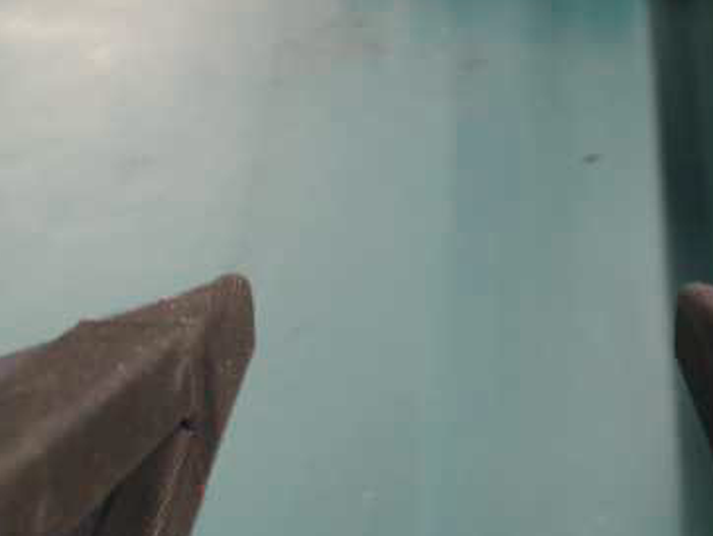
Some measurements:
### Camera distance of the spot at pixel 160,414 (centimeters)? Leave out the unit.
12.9

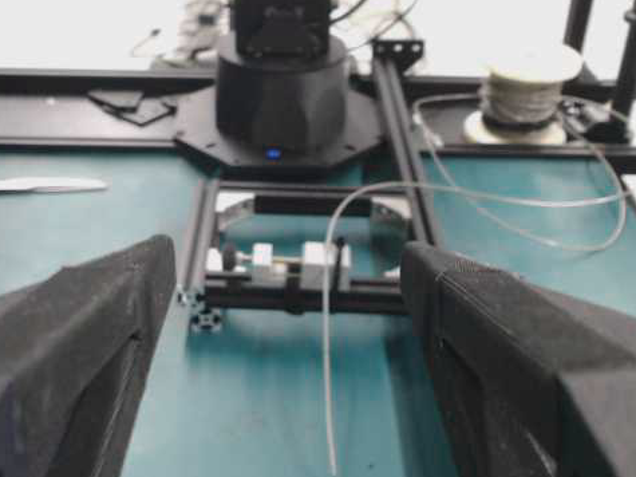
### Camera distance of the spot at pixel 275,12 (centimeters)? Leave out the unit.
73.9

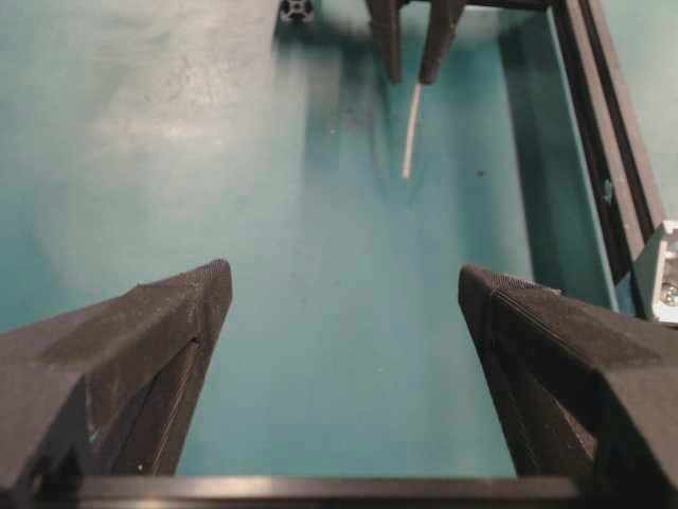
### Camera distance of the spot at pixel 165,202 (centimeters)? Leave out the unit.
32.0

